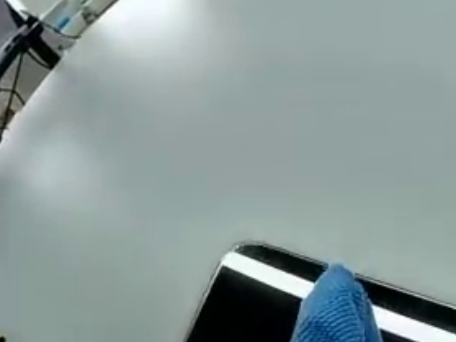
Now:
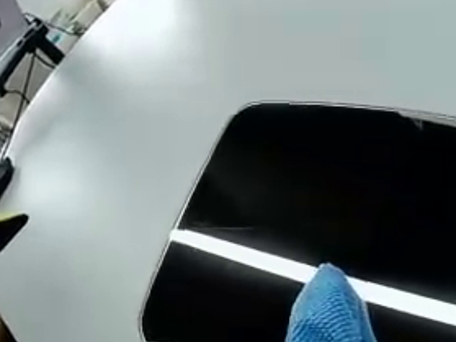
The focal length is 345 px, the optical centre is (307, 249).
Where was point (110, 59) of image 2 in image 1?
[94, 92]
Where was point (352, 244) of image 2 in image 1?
out of view
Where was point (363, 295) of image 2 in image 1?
out of view
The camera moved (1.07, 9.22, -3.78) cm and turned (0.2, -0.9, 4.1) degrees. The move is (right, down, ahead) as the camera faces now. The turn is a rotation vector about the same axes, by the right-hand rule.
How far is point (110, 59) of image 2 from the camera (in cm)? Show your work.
Same point in image 1: (94, 92)
Lens distortion: too large to triangulate
Estimated depth: about 35.4 cm
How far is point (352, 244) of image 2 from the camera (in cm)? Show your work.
Same point in image 1: out of view, so can't triangulate
Estimated depth: about 15.3 cm
